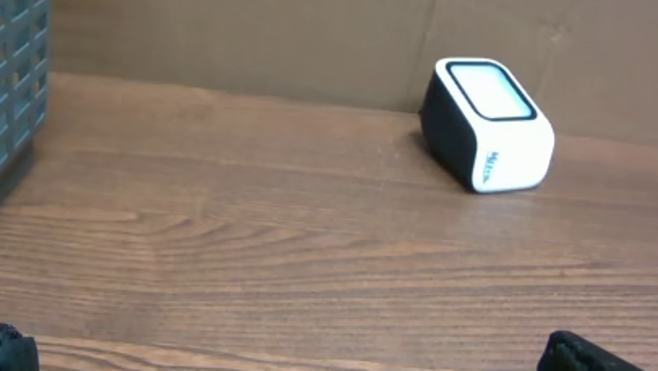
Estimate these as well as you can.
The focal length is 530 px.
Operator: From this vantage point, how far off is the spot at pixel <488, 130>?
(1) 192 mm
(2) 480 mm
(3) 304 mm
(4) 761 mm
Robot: (2) 480 mm
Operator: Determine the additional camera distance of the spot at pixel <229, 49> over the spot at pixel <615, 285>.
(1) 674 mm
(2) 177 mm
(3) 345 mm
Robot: (2) 177 mm
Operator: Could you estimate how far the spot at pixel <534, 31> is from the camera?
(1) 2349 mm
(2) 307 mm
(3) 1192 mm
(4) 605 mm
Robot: (4) 605 mm
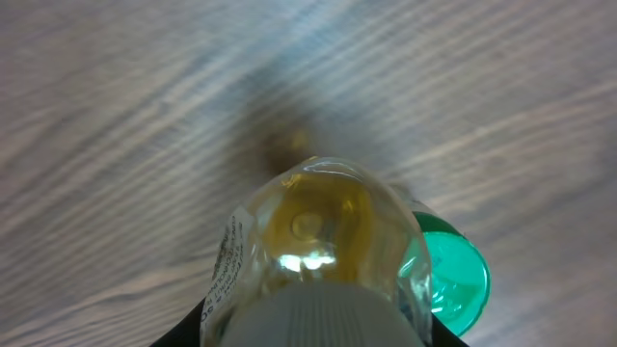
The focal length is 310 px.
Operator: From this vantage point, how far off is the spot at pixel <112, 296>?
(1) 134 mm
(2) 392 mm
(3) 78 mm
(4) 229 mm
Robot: (4) 229 mm
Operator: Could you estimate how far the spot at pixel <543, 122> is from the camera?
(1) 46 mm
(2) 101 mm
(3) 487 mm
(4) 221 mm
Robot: (4) 221 mm
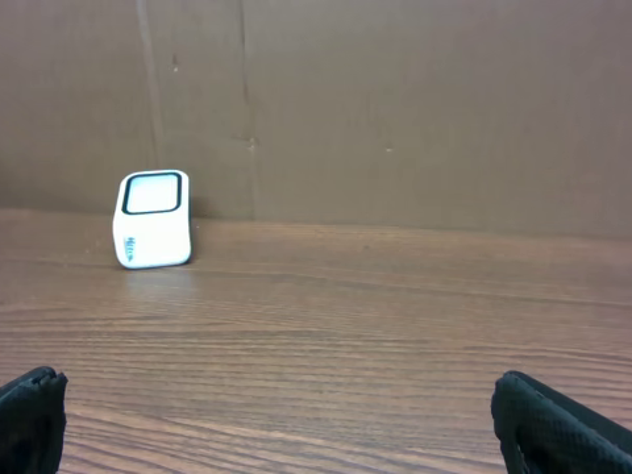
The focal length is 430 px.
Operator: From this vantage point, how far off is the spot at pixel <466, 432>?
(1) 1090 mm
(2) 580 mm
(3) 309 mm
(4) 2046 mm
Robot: (3) 309 mm
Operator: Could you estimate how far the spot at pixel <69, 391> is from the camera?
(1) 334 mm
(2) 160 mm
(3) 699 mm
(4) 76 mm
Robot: (1) 334 mm
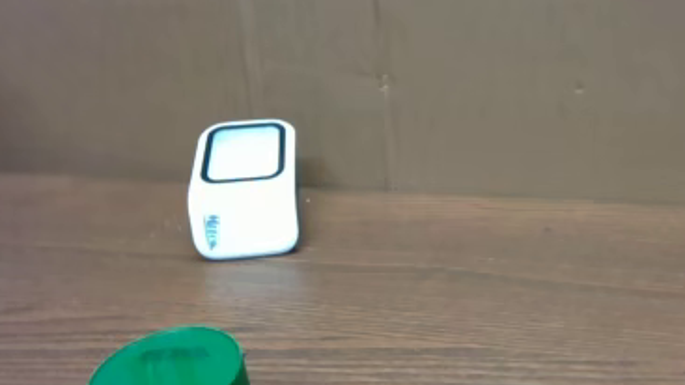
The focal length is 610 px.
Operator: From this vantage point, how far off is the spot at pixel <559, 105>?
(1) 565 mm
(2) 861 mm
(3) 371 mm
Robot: (1) 565 mm
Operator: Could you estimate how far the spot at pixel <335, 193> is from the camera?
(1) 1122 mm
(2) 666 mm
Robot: (2) 666 mm
